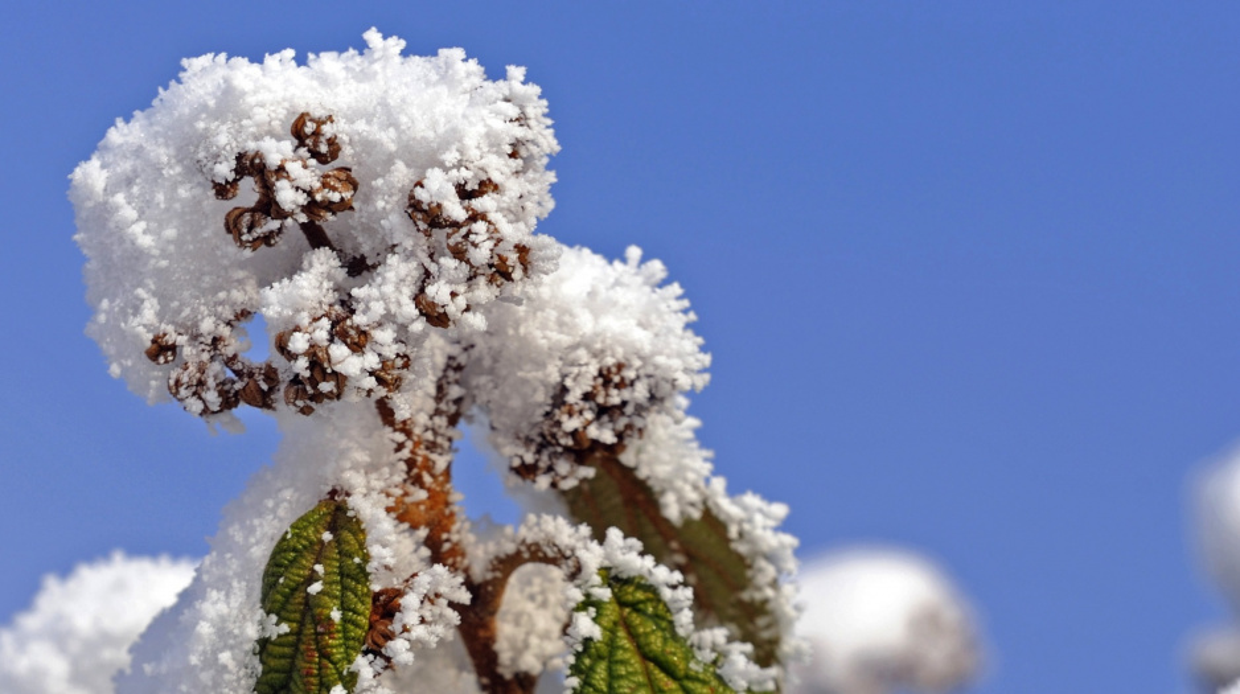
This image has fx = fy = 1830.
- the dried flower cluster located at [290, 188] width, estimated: 1.8 centimeters
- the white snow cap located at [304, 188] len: 6.6 centimeters
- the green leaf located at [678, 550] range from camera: 31.0 centimeters
